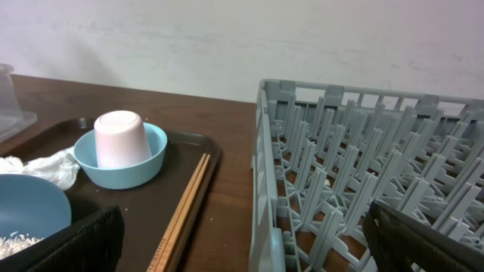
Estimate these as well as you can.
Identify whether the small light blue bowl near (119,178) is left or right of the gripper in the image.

left

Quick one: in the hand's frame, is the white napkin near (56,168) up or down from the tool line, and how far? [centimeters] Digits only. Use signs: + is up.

-10.3

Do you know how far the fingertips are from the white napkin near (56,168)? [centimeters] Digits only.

33.1

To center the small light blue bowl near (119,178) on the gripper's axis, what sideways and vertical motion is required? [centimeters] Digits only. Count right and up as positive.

-15.2, -10.7

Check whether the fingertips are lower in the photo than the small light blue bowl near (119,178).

yes

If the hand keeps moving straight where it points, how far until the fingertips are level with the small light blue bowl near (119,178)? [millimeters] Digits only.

184

